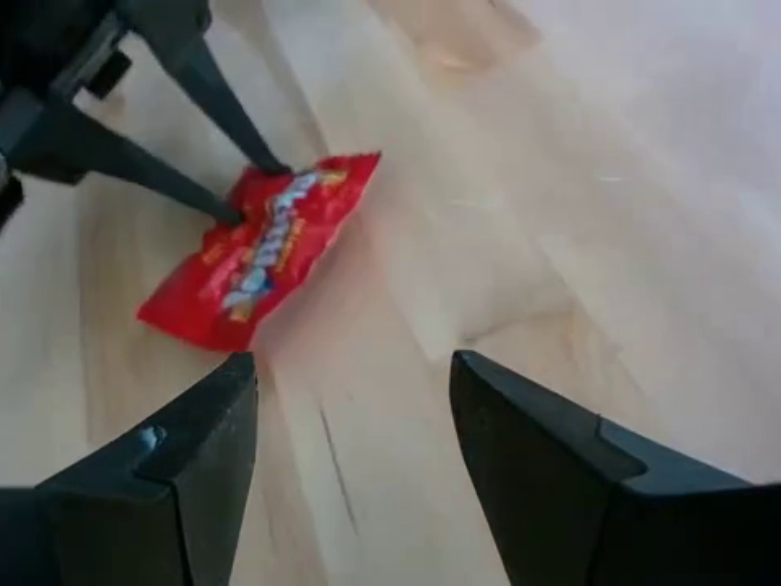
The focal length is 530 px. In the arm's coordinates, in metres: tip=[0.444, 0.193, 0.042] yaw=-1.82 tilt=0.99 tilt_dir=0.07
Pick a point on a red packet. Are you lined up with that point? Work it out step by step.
Red packet: at (235, 279)
Spot straight below the gripper: (427, 434)
Gap right in the picture ≈ -0.059 m
Gap up in the picture ≈ 0.059 m
Picture right, in the arm's axes = (cos(yaw), sin(yaw)) = (cos(-1.82), sin(-1.82)) = (-0.247, -0.969)
Picture up, in the arm's axes = (-sin(yaw), cos(yaw)) = (0.969, -0.247)
Move = gap right * picture right + gap up * picture up = -0.059 * (-0.247, -0.969) + 0.059 * (0.969, -0.247) = (0.072, 0.043) m
Target = tip + move = (0.444, 0.193) + (0.072, 0.043) = (0.516, 0.236) m
Distance to move = sqrt(0.072^2 + 0.043^2) = 0.084 m
Lined up (within 0.02 m)? 0.084 >= 0.02, so no
